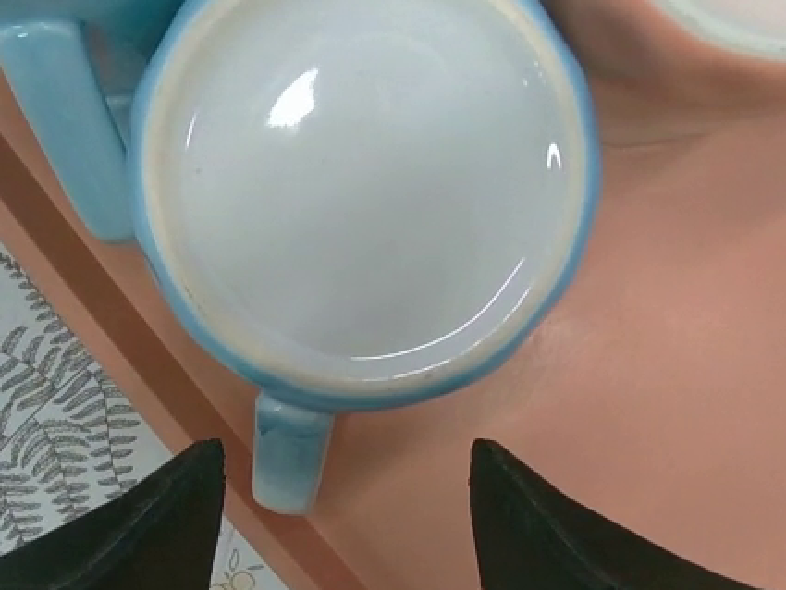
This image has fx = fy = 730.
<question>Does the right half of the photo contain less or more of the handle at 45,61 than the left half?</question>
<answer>less</answer>
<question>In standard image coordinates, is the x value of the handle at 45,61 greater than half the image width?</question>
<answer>no</answer>
